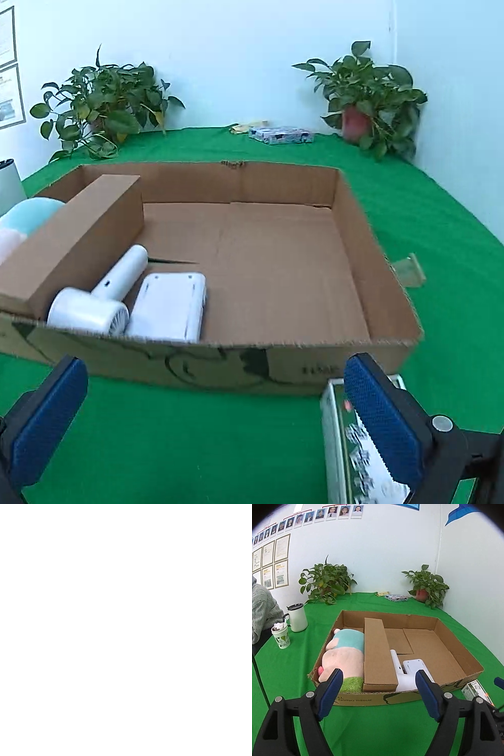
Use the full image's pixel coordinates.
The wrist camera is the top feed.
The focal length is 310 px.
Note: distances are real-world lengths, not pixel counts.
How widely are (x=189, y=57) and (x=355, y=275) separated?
107.4 centimetres

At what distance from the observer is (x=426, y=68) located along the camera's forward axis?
29.16 inches

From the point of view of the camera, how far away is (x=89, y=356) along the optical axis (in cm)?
20.2

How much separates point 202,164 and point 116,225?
193 millimetres

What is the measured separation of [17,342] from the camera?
202 mm

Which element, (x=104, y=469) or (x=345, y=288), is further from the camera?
(x=345, y=288)

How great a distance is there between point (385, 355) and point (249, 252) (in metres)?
0.235

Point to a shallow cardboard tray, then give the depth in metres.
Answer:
(381, 270), 0.275 metres

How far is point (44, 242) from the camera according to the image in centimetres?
24.4

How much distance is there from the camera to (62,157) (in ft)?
2.885

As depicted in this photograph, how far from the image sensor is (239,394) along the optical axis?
9.10 inches

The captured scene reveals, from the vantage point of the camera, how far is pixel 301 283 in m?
0.345

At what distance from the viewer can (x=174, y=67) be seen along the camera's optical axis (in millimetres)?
1034

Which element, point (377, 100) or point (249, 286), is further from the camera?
point (377, 100)

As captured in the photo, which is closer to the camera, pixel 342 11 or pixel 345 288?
pixel 345 288

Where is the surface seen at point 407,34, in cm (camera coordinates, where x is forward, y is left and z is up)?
(79.9, -57.4, 75.8)

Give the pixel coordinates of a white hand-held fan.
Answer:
(107,295)

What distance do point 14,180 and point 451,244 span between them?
33.57 inches

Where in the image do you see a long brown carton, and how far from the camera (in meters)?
[72,254], 0.247 meters

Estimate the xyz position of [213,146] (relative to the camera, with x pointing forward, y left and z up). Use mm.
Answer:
(898, 111, 319)
